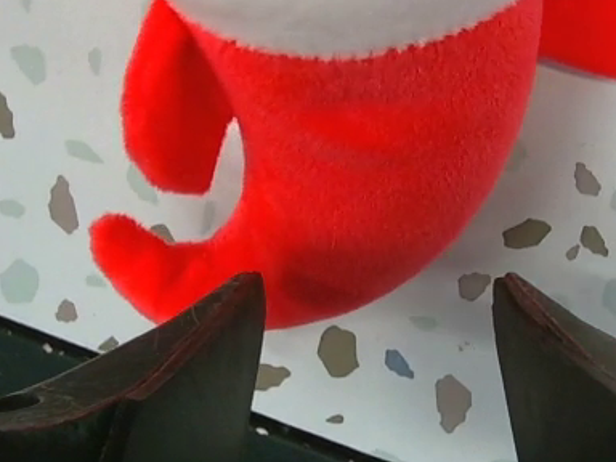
the spot at pixel (x=233, y=324) z distance from camera: 12.1 centimeters
spatial distance the spot at pixel (x=376, y=117) to the spot at pixel (x=233, y=324): 4.7 centimeters
estimated depth of the spot at pixel (x=395, y=114): 11.6 centimeters
nearest pick (the spot at pixel (x=52, y=230), the spot at pixel (x=506, y=186)): The spot at pixel (x=506, y=186)
distant one of the spot at pixel (x=573, y=141), the spot at pixel (x=281, y=28): The spot at pixel (x=573, y=141)
depth to the spot at pixel (x=376, y=117): 11.6 centimeters
